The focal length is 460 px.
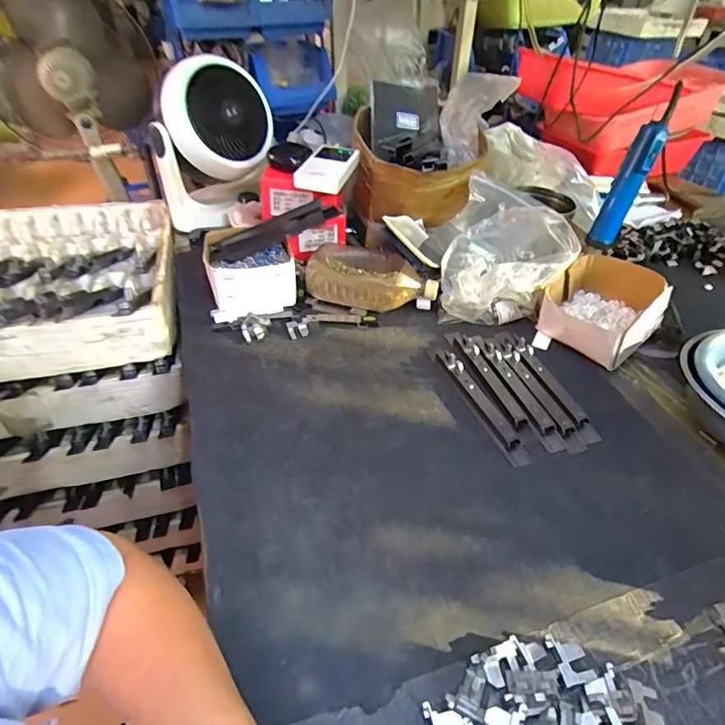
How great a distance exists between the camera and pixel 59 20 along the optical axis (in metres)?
1.26

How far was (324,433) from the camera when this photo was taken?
545mm

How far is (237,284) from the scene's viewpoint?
0.70 metres

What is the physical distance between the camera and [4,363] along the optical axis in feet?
2.10

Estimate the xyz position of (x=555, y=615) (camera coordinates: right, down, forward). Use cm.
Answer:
(16.5, 21.7, 39.9)

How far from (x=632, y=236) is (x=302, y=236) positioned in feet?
2.16

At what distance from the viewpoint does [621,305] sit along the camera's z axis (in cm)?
71.0

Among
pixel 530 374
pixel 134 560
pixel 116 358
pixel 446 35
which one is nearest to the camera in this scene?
pixel 134 560

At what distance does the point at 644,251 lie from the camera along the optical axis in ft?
2.91

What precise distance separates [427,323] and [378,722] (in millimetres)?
521

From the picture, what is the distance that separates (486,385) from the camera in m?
0.61

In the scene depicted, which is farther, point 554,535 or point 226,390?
point 226,390

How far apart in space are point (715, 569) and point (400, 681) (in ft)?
1.03

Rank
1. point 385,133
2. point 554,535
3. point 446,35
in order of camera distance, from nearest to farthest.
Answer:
point 554,535 → point 385,133 → point 446,35

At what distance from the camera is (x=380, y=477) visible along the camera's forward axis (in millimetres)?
504

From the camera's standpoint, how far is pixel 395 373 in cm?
63.3

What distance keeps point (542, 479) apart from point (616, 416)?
15.5 centimetres

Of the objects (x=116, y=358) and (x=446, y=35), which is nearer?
(x=116, y=358)

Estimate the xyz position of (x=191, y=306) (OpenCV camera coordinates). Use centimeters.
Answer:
(-27.1, -8.9, 73.5)

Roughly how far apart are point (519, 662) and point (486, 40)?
144.0 cm

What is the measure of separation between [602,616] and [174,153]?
38.60 inches

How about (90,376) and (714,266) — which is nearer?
(90,376)

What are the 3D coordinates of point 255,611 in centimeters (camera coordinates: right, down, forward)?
(-9.0, 20.9, 39.2)
